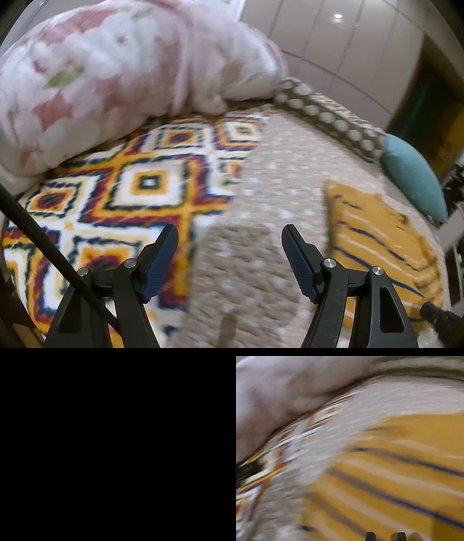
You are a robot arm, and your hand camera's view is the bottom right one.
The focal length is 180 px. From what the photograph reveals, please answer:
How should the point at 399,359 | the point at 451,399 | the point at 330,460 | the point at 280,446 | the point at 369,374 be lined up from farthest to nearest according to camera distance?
the point at 369,374 → the point at 399,359 → the point at 280,446 → the point at 451,399 → the point at 330,460

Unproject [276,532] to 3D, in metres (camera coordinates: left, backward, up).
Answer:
(0.111, -0.223, -0.112)

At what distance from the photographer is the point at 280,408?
48.7cm

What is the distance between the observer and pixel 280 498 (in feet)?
0.91

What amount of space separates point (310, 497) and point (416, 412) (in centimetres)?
26.6

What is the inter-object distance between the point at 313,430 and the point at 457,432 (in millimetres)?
311

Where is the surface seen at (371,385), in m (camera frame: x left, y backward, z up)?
(-0.061, -0.569, 0.210)

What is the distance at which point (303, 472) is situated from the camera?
30.7cm

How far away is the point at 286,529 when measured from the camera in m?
0.22

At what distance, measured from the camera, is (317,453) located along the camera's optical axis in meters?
0.34

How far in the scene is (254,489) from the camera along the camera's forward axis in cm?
34.0

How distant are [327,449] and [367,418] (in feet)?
0.36

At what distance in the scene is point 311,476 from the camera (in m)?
0.29

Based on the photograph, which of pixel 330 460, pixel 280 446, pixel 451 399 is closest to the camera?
pixel 330 460

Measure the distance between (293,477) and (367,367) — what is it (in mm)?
482

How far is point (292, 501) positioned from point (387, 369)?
0.51 m

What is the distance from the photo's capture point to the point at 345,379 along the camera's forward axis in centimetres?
58.5

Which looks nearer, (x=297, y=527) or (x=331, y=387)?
(x=297, y=527)

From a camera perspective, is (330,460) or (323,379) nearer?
(330,460)

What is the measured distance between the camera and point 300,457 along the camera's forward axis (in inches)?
13.64

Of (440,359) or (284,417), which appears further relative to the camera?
(284,417)

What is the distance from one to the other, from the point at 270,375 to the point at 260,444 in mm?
195

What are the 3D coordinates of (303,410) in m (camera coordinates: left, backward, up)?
(0.143, -0.531, 0.118)
